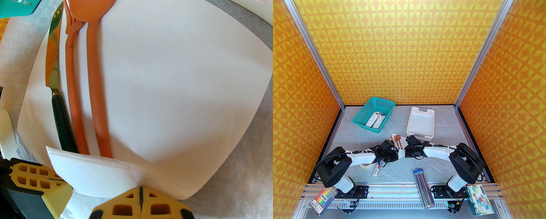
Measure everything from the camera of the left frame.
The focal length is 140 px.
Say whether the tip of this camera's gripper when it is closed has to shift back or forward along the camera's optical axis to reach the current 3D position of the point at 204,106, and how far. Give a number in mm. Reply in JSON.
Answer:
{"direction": "back", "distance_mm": 20}

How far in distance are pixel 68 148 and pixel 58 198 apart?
0.049 metres

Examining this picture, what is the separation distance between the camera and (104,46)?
86 millimetres

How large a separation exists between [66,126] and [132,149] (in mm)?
57

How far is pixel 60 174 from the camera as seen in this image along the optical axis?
10.0 cm

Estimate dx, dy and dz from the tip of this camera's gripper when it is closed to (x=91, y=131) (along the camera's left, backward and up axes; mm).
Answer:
(35, -8, 39)

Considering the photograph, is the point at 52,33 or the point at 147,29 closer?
the point at 147,29

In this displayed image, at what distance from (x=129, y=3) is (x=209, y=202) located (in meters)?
0.149

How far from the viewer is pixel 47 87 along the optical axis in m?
0.113

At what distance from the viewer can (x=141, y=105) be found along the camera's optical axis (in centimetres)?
8.2

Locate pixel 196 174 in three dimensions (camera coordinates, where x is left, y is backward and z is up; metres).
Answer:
(-0.035, -0.076, -0.034)

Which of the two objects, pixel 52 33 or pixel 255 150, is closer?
pixel 255 150

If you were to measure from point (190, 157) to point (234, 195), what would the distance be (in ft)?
0.154

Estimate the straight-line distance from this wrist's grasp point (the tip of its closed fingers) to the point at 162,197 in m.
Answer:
0.021

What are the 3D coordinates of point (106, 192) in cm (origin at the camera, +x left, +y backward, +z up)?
(2.4, -9.6, -5.7)

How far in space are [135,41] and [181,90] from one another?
0.136 ft

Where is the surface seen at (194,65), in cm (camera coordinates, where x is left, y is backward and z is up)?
(-3.0, -6.9, 2.8)

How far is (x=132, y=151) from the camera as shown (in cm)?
8.8

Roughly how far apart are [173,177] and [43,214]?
0.377ft

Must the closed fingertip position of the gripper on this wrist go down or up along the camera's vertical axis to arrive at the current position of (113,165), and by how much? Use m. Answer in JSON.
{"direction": "up", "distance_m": 0.020}

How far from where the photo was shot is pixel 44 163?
13.4 cm

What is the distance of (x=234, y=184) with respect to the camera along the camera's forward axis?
0.067 meters

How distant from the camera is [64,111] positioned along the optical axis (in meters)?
0.104

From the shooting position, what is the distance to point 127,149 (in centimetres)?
8.9
